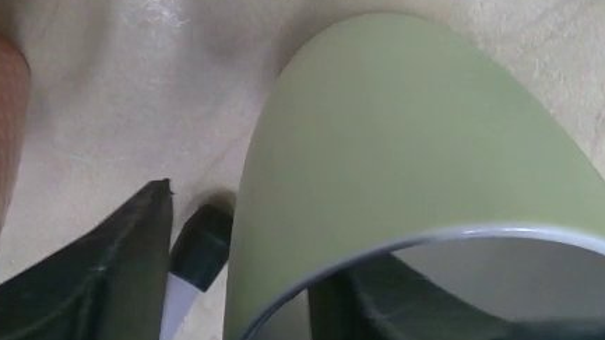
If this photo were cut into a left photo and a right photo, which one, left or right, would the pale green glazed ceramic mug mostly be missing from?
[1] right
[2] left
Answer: 2
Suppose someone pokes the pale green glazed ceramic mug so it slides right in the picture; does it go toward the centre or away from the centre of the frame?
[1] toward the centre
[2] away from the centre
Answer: 2
